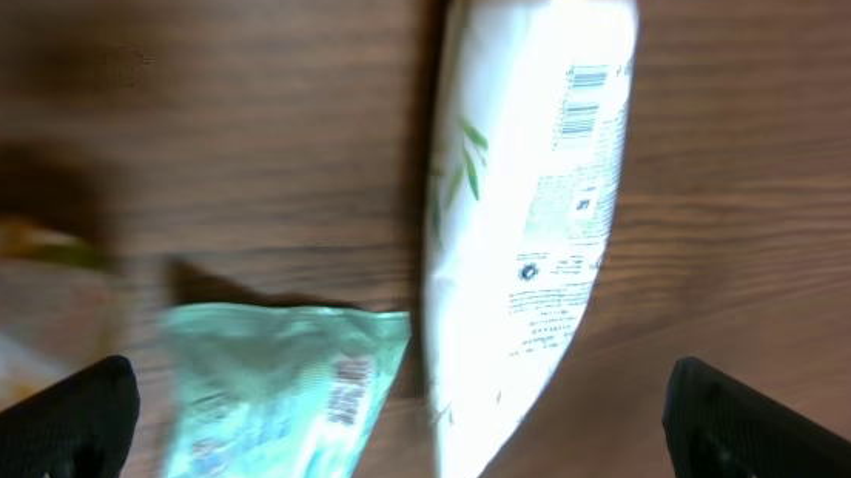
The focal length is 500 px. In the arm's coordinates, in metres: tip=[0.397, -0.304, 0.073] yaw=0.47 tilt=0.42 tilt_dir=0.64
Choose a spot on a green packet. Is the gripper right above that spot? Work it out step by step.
Green packet: pixel (285, 370)
Where the gripper would land: (293, 230)
Offset right in the image ≈ -0.010 m
Offset up in the image ≈ -0.039 m
Image right, in the arm's axes = (cos(yaw), sin(yaw)) = (cos(0.47), sin(0.47)) = (0.892, 0.453)
Image up, in the arm's axes = (-sin(yaw), cos(yaw)) = (-0.453, 0.892)
Move = offset right * image right + offset up * image up = -0.010 * (0.892, 0.453) + (-0.039) * (-0.453, 0.892) = (0.009, -0.039) m
Target = tip + move = (0.397, -0.304) + (0.009, -0.039) = (0.406, -0.343) m
Distance to move = sqrt(0.009^2 + (-0.039)^2) = 0.040 m
Lined up (within 0.02 m)? 0.040 >= 0.02, so no
